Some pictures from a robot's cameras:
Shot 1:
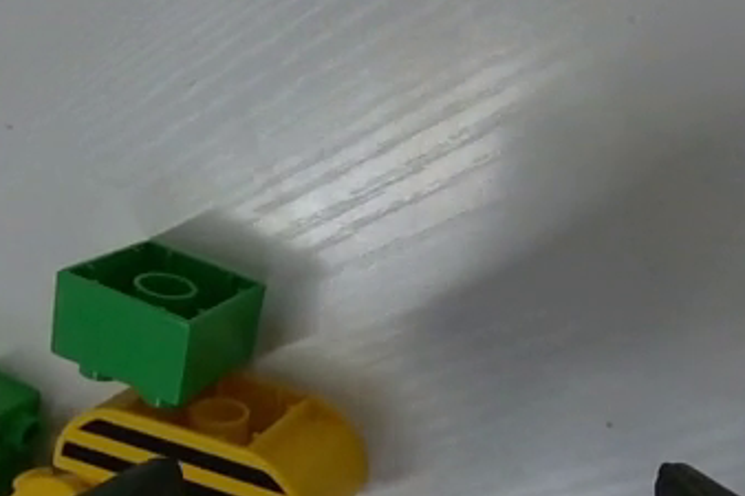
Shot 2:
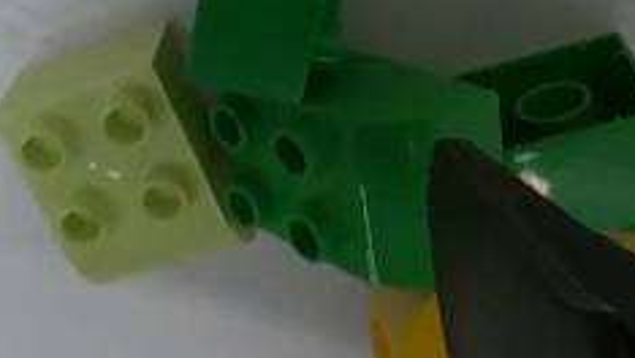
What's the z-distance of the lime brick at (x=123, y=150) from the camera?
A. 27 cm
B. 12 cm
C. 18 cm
C. 18 cm
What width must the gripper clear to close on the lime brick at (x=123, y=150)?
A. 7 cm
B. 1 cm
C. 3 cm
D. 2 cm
C. 3 cm
